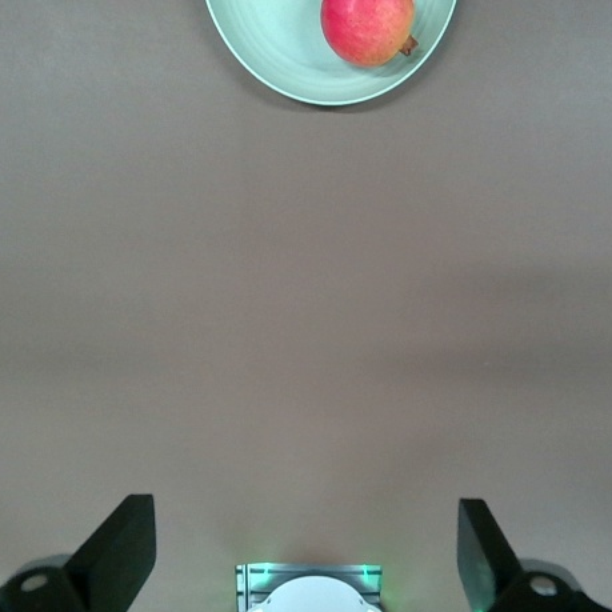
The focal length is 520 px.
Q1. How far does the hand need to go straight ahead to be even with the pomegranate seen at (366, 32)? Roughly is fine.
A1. 290 millimeters.

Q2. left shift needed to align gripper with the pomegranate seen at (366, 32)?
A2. Nope.

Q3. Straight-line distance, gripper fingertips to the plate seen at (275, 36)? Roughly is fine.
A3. 448 millimeters.

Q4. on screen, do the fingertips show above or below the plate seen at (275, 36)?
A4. Below.

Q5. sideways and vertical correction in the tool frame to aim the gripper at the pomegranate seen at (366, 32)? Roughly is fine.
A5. Right by 31 millimeters, then up by 266 millimeters.

